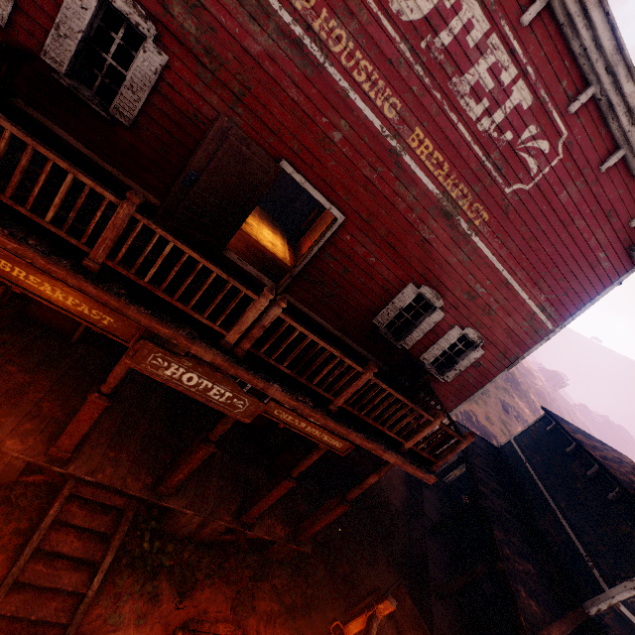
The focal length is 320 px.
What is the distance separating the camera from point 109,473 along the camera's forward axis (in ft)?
19.7

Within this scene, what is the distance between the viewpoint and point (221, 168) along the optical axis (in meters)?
5.55

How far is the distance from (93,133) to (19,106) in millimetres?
1143

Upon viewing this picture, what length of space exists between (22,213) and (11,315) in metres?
4.17

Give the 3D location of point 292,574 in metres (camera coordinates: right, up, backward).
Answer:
(-0.65, -6.60, -8.13)

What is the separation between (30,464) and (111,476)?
4.62 feet

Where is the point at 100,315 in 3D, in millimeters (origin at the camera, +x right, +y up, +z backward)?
(-2763, 32, -4047)

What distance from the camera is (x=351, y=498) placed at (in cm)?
740

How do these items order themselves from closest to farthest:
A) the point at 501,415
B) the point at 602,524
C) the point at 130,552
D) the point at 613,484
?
1. the point at 130,552
2. the point at 602,524
3. the point at 613,484
4. the point at 501,415

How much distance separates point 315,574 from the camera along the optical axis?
28.3ft

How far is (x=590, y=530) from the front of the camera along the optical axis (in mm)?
9586

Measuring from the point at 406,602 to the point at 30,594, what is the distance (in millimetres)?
8006

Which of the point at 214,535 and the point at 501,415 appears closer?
the point at 214,535

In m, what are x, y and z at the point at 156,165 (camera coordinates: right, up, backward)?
(-3.11, 2.94, -6.13)

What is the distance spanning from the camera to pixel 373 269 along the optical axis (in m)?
7.71

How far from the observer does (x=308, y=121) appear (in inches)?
240

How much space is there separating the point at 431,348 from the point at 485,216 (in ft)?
12.1

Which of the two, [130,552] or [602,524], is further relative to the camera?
[602,524]

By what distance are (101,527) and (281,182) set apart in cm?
1641

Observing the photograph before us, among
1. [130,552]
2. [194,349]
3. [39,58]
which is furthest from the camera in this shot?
[130,552]

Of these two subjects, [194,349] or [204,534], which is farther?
[204,534]

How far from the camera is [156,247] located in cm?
537

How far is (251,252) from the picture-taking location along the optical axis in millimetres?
8562
